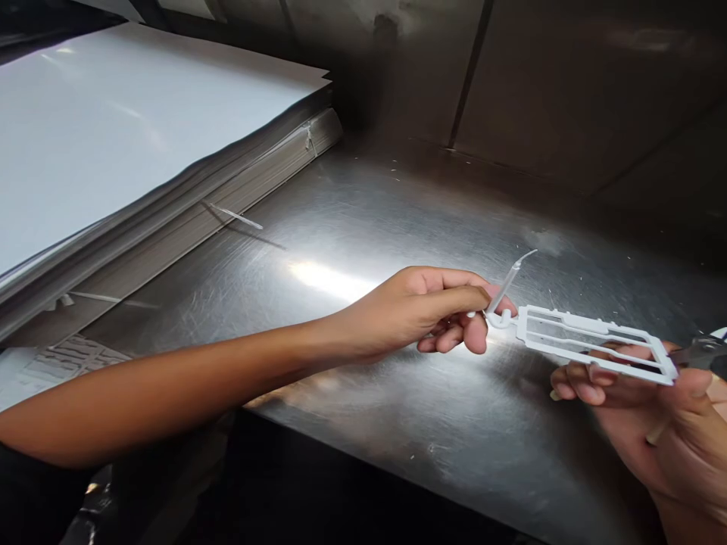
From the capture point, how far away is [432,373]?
238 mm

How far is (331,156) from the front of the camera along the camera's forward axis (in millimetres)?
410

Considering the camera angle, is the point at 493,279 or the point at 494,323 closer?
the point at 494,323

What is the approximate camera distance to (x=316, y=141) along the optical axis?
0.370m

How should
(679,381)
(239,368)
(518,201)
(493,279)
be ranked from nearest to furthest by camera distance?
(679,381) < (239,368) < (493,279) < (518,201)

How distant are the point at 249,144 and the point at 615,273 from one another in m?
0.503

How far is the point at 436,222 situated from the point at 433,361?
0.760 feet

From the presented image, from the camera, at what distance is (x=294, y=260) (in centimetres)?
31.9

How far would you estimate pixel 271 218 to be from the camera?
0.358 metres

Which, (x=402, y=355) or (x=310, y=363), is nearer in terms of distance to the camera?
(x=310, y=363)

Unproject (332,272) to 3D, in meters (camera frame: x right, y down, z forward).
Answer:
(-0.035, 0.001, 0.302)

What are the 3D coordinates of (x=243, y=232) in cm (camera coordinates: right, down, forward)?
(-14.9, -6.8, 34.9)

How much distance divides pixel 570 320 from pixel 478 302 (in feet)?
0.237

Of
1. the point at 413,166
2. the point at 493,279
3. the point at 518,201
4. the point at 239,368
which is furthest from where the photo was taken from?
the point at 413,166

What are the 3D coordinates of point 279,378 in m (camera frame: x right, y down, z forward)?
(-0.059, 0.104, 0.195)

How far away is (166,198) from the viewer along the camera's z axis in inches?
10.78

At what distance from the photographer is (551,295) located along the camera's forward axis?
260mm

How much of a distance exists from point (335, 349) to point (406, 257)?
0.177 metres

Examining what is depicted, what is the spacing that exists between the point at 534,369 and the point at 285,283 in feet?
1.005

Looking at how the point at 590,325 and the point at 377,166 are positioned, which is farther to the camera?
the point at 377,166

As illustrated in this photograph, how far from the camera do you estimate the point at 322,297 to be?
28.9 cm

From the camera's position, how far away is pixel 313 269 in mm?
309

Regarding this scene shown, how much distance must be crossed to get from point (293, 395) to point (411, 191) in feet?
1.186
